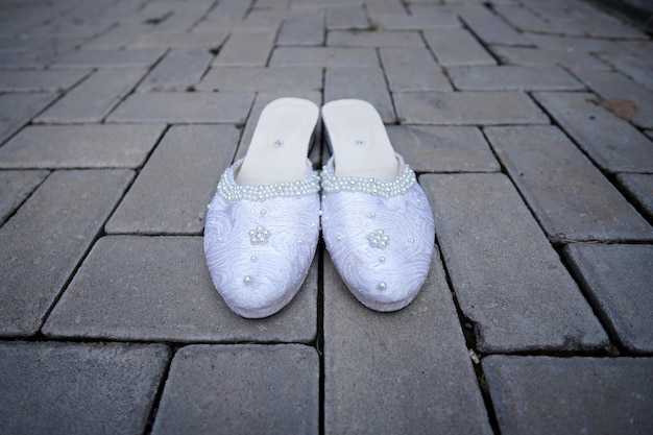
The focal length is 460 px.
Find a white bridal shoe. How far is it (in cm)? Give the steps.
Position in the image: (265, 215)
Edges: (244, 315), (292, 98)
Size in the image = √((292 − 244)² + (315 − 98)²) = 222 px
Physical size ≈ 18.3 cm
Depth = focal length × physical size ÷ size in the image = 460 × 18.3 ÷ 222 = 37.9 cm
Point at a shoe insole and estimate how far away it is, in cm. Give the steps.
Position in the image: (280, 143)
Edges: (255, 185), (305, 100)
Size in the image = √((305 − 255)² + (185 − 100)²) = 99 px
Physical size ≈ 10.0 cm
Depth = focal length × physical size ÷ size in the image = 460 × 10.0 ÷ 99 = 46.5 cm
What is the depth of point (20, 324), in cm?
35.4
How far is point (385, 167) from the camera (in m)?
0.442
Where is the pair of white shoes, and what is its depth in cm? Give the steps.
Position in the image: (292, 211)
Edges: (204, 230), (424, 194)
Size in the image = √((424 − 204)² + (230 − 194)²) = 223 px
Physical size ≈ 18.4 cm
Depth = focal length × physical size ÷ size in the image = 460 × 18.4 ÷ 223 = 38.0 cm
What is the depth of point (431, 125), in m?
0.575
